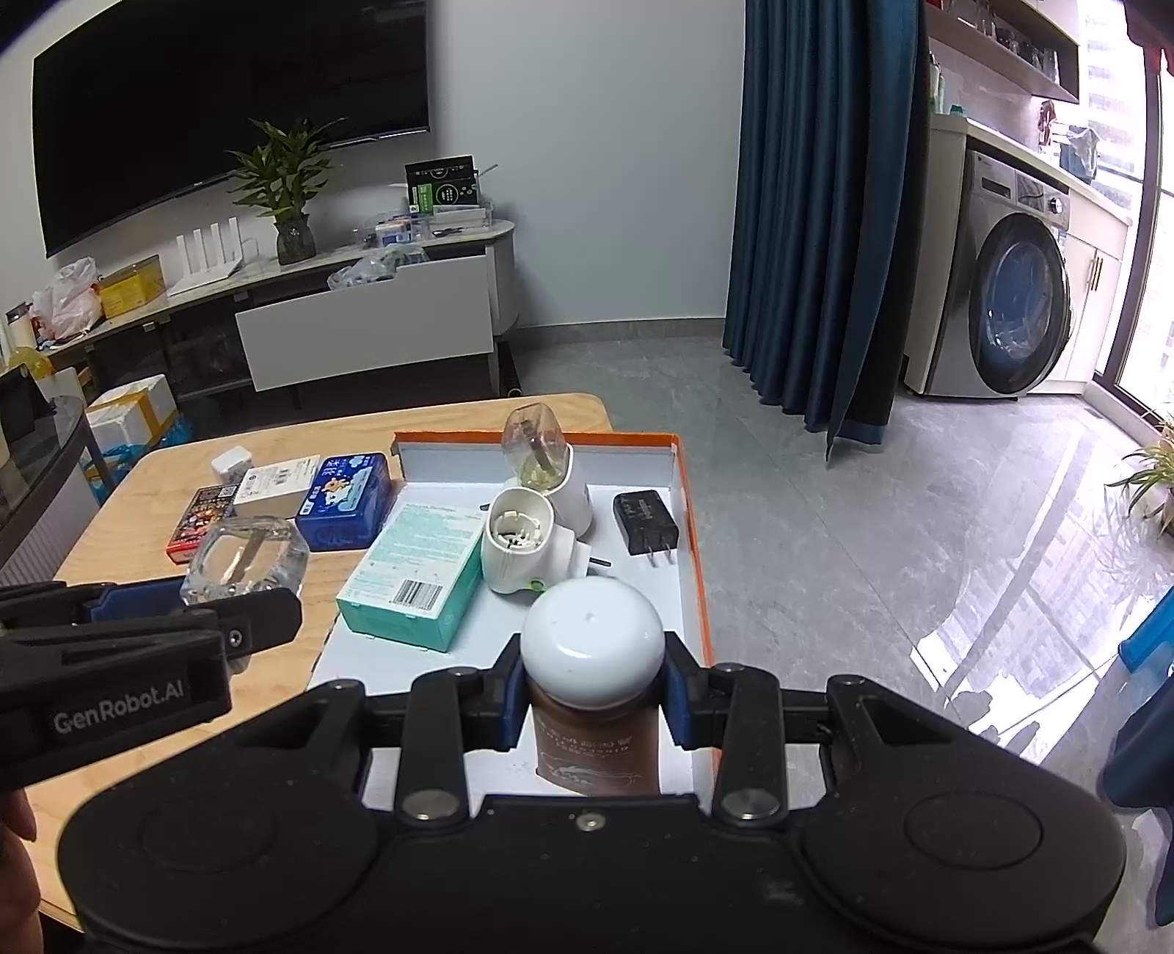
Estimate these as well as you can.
- Which one is closer to the lens, the teal box at (412, 573) or the black charger at (646, 525), in this image? Reply in plain English.
- The closer one is the teal box.
- Tell me how far into the scene the brown bottle at (595, 749) sits, measured from the camera. [centimetres] No need to be exact. Reply in plain English.
- Around 12 centimetres.
- Judging by the image, how wide do you think the black charger at (646, 525) is? [centimetres] No need to be exact. Reply in plain English.
- I'd estimate 4 centimetres.
- Work out how far the brown bottle at (595, 749) is from the white domed cap at (593, 639). [centimetres] No need to be exact. Reply in plain English.
- That's roughly 3 centimetres.
- depth from camera for the white domed cap at (593, 639)
[centimetres] No need to be exact. Reply in plain English.
- That's 10 centimetres.
